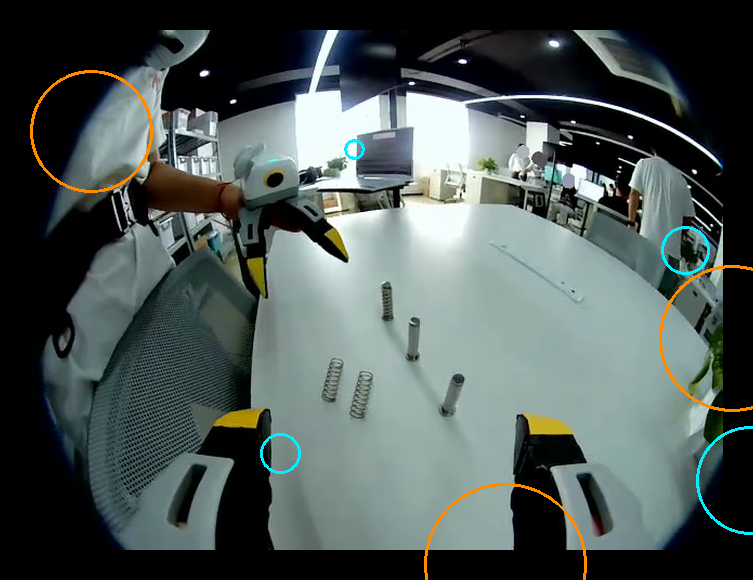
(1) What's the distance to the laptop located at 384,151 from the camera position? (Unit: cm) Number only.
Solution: 86.5
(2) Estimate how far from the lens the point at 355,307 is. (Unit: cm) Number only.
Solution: 35.3
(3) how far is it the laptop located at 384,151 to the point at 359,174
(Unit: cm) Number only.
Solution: 19.6
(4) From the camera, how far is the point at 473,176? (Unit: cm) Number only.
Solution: 343.9
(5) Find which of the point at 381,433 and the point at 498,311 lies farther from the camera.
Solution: point at 498,311
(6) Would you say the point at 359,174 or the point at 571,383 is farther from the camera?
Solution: point at 359,174
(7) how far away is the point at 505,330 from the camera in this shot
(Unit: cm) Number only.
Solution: 30.1
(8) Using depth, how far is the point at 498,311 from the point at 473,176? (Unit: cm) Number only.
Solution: 410.8
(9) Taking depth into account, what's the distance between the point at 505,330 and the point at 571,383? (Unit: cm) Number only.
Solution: 12.8
